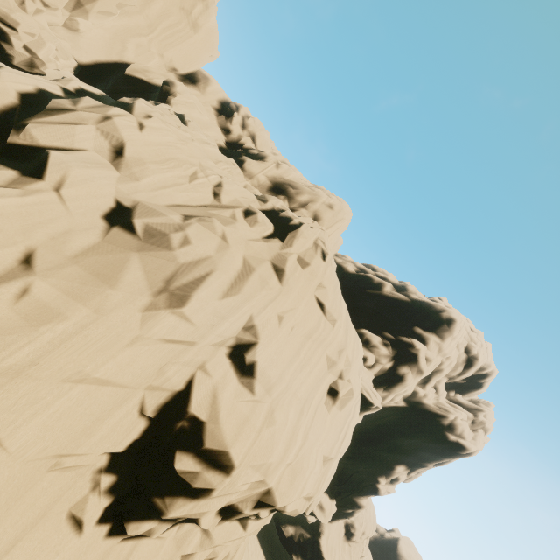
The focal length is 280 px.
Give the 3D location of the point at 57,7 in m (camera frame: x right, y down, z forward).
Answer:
(-13.78, -16.87, 17.33)

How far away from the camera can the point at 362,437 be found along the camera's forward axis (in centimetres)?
3384

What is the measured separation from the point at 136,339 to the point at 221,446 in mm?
4416

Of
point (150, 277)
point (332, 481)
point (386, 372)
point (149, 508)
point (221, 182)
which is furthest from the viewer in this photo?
point (332, 481)

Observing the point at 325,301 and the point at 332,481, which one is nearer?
the point at 325,301

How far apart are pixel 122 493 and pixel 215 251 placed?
7837 mm

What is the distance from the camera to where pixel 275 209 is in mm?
16875

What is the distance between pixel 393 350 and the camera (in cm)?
2691

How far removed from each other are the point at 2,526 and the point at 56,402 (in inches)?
115

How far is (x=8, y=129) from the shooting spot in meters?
9.38

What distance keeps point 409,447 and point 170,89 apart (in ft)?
148

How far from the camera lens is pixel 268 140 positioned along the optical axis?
3212 cm

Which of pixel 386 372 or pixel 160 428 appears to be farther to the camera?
pixel 386 372

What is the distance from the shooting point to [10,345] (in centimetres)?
528

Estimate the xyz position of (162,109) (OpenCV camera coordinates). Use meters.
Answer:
(-6.44, -9.31, 15.31)

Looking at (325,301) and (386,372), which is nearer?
(325,301)

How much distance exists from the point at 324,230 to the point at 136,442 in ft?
50.5

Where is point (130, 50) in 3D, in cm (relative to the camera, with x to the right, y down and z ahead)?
(-1313, -2021, 2464)

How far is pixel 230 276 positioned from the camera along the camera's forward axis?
9.37 m

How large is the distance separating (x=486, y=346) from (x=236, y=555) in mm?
35490

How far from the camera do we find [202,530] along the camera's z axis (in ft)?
33.2

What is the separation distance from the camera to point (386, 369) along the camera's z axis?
26656 mm

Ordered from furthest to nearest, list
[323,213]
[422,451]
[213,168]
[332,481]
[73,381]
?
[332,481]
[422,451]
[323,213]
[213,168]
[73,381]
